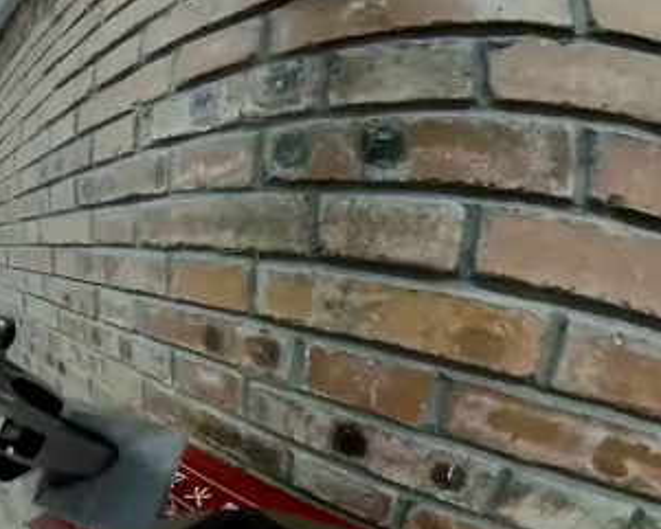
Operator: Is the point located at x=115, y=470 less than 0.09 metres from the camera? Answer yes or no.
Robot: no
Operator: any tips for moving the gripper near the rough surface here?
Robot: Go slowly and avoid scraping it.
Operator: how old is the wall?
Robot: Can't tell from a photo.
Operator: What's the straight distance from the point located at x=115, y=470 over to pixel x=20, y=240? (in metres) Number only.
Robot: 0.744
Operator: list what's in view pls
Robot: A weathered brick wall, a red item with pale markings at the bottom, and a dark gripper part with a grey flat piece at lower left.
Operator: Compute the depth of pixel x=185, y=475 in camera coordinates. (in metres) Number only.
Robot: 0.265
